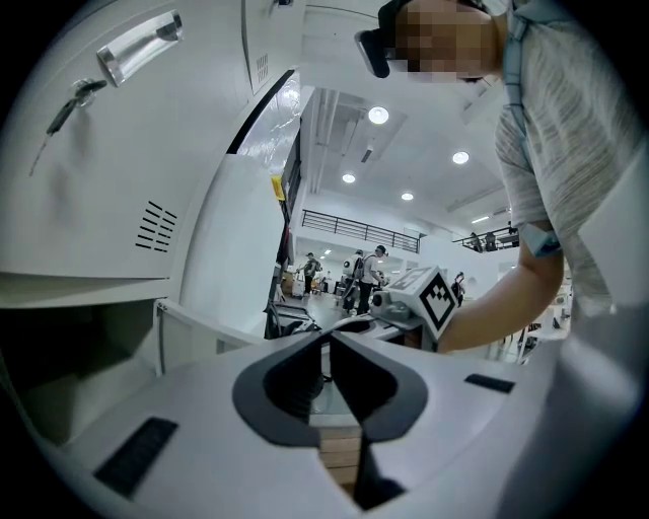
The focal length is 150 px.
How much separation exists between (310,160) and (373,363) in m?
5.407

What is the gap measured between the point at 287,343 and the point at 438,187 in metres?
6.650

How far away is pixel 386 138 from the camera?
3462 mm

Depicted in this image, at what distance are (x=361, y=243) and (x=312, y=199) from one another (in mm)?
2705

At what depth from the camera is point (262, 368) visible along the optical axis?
61 millimetres

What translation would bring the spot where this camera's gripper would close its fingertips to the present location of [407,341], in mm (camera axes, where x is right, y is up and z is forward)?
(80, -32, 36)

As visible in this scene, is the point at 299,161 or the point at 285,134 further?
the point at 299,161

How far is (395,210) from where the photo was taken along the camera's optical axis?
6.318m

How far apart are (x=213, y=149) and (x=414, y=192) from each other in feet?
21.832

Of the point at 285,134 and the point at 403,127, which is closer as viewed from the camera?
the point at 285,134

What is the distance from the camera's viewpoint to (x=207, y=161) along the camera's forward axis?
208 mm

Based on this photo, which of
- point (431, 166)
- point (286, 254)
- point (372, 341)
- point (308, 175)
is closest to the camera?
point (372, 341)

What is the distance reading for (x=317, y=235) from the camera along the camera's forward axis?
587.7 cm

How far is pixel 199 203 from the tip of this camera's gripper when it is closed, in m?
0.313

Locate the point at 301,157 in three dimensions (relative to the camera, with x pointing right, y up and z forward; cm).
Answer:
(-76.0, 329.1, 422.9)

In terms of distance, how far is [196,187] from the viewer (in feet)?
0.671

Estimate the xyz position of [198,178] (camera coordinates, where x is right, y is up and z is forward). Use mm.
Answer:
(-222, 146, 202)

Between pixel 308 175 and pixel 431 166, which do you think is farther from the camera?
pixel 308 175

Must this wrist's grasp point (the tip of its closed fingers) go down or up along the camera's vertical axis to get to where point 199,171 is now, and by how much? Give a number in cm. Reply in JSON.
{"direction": "up", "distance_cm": 21.1}

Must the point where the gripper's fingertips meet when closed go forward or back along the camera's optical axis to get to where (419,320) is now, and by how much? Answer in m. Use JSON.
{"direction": "forward", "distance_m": 0.037}

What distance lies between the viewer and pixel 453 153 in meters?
3.084

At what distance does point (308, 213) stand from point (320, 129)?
3.095 m

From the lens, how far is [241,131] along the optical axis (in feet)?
1.084

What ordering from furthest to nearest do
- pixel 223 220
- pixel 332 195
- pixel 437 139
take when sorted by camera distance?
pixel 332 195 > pixel 437 139 > pixel 223 220

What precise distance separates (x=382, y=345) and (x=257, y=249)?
0.488 m

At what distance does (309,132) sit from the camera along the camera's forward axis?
3.265 meters

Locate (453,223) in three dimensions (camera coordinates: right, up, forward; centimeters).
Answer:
(578.4, 178.8, 569.9)
